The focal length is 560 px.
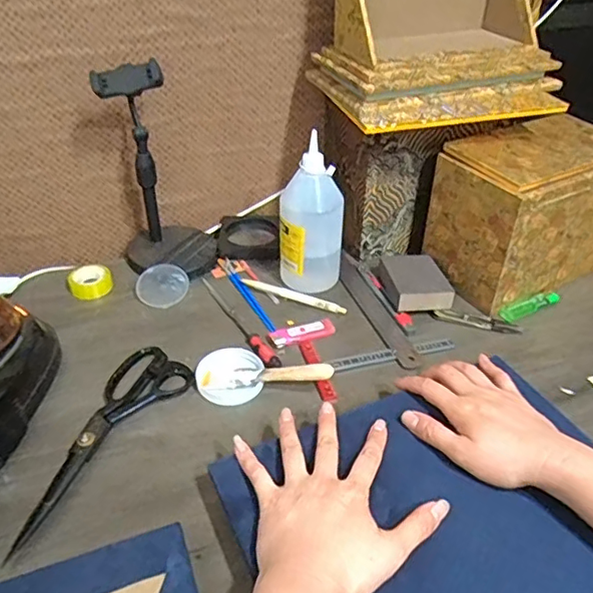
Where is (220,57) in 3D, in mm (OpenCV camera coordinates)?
(-95, -301, 711)

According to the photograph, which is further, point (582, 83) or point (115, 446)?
point (582, 83)

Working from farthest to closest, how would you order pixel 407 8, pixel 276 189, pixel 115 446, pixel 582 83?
1. pixel 582 83
2. pixel 276 189
3. pixel 407 8
4. pixel 115 446

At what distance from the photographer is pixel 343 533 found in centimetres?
39.1

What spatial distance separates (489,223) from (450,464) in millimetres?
296

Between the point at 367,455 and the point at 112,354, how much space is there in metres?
0.316

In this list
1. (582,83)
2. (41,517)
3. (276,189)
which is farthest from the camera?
(582,83)

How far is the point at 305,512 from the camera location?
40.8 cm

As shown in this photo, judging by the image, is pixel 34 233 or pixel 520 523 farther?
pixel 34 233

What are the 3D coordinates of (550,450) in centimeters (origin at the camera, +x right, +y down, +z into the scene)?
(19.6, 11.9, 43.7)

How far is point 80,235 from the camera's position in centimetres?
78.8

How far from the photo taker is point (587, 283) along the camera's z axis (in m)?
0.758

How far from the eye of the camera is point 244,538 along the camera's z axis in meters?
0.428

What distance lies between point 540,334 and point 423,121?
28.5 centimetres

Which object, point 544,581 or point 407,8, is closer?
point 544,581

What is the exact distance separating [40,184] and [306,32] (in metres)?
0.395

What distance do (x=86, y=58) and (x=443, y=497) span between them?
0.610 meters

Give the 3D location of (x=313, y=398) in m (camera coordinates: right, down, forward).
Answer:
(0.017, 0.105, 0.584)

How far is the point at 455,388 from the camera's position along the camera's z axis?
0.520m

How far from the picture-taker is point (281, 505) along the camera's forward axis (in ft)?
1.373

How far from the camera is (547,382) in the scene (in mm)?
608

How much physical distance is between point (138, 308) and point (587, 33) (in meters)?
0.945

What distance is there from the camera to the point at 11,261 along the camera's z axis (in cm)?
76.8
